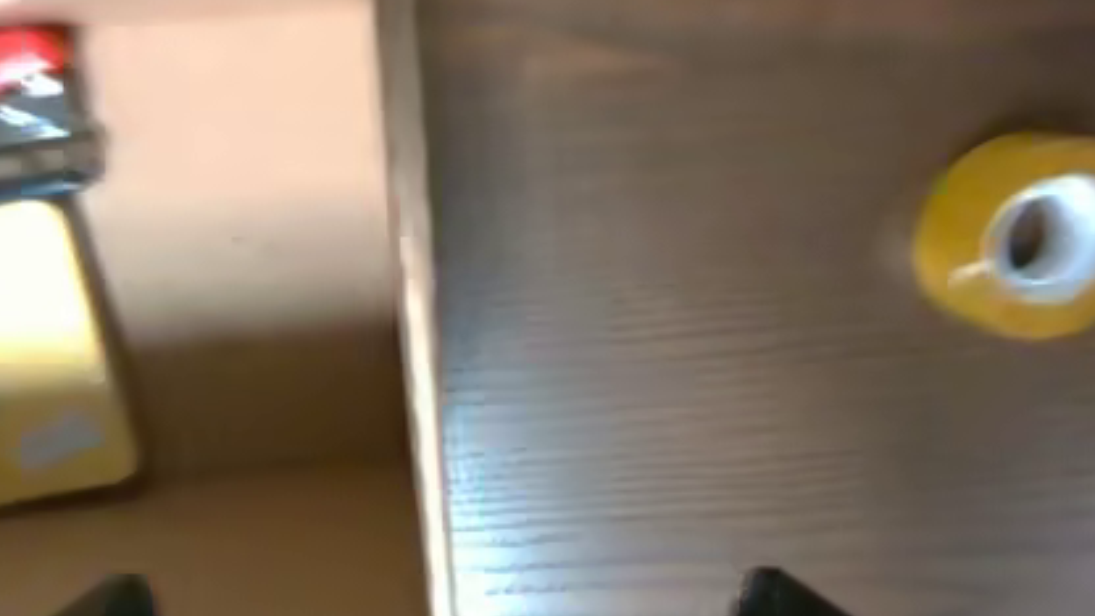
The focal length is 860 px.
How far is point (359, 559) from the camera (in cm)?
20.2
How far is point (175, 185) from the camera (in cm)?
22.7
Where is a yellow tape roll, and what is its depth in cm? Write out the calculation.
Position in the image: (1041, 211)
Opposite edges: (1038, 135), (1038, 338)
Apparent size = 338 - 135 = 203 px
Real size ≈ 5.6 cm
Depth = focal length · real size / apparent size = 860 · 5.6 / 203 = 23.7 cm
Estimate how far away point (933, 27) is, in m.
0.230
